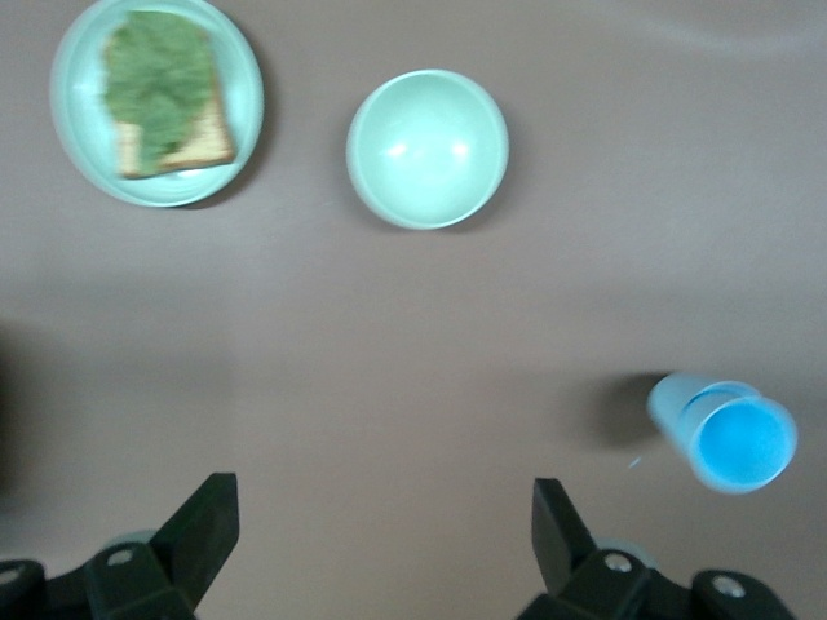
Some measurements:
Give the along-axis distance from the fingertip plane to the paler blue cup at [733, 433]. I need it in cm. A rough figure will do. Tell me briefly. 27 cm more.
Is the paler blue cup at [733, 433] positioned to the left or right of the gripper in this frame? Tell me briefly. Hmm, right.
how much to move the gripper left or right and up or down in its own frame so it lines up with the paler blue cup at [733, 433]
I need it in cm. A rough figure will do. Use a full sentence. It's 29 cm right and 7 cm down in the gripper's frame.
